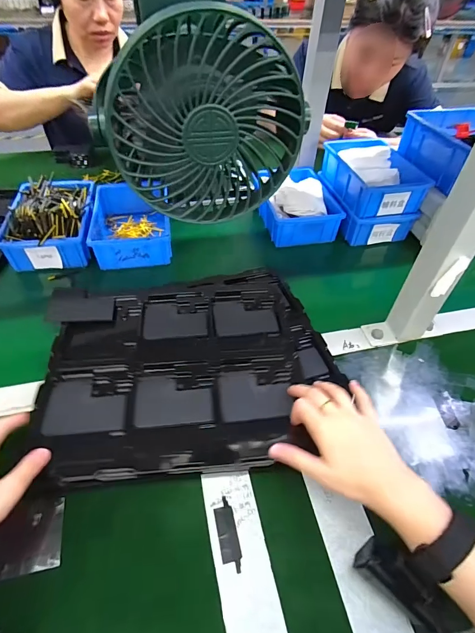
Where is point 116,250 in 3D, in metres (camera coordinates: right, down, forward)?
(-0.206, -0.112, 0.598)

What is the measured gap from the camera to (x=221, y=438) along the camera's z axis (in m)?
0.404

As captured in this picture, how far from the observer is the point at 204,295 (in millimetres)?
546

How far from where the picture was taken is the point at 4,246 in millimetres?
566

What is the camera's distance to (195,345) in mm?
487

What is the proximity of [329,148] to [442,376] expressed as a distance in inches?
19.42

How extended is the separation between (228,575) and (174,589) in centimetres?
5.0

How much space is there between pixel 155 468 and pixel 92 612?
12.3 centimetres

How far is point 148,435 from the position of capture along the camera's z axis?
1.287 feet

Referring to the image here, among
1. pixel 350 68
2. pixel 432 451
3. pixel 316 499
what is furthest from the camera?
pixel 350 68

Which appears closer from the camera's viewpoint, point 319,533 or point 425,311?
point 319,533

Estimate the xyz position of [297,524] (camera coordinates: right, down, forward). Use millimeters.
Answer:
(61, 211, 358)

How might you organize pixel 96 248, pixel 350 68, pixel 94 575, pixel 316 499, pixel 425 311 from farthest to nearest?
pixel 350 68, pixel 96 248, pixel 425 311, pixel 316 499, pixel 94 575

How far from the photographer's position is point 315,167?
0.794 metres

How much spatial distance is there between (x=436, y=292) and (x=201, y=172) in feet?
1.195

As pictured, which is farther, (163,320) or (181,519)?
(163,320)

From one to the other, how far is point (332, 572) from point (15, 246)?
62.0cm

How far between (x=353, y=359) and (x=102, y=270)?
448 millimetres

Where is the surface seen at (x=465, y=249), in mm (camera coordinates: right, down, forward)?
(263, -77, 407)

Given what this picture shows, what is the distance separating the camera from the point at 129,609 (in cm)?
31.0

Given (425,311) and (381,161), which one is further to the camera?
(381,161)

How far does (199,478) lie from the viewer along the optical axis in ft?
1.256

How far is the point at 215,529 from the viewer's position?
352mm
